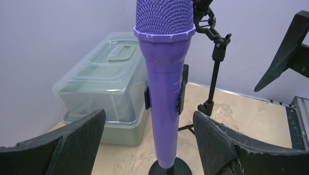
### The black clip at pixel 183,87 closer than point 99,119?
no

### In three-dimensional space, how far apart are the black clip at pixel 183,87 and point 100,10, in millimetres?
600

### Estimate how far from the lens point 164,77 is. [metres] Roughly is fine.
0.14

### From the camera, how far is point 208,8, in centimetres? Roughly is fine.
29

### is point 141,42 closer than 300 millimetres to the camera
yes

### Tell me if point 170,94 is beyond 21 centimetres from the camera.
no

